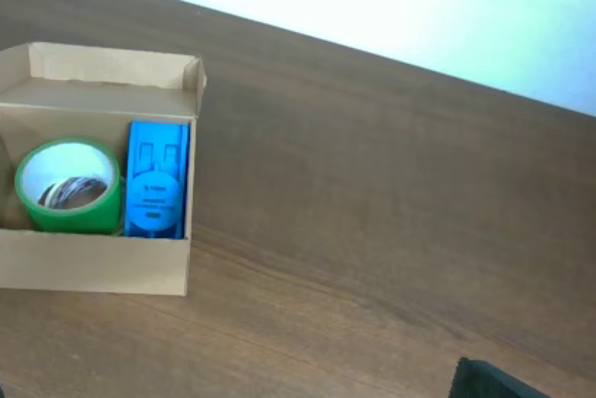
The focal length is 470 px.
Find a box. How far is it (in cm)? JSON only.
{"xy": [63, 92], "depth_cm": 45.1}
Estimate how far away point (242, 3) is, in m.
0.711
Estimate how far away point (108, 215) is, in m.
0.417
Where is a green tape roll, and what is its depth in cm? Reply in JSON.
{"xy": [71, 159], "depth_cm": 43.9}
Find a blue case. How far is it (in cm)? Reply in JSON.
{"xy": [158, 140], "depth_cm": 43.6}
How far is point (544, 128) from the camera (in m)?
0.654
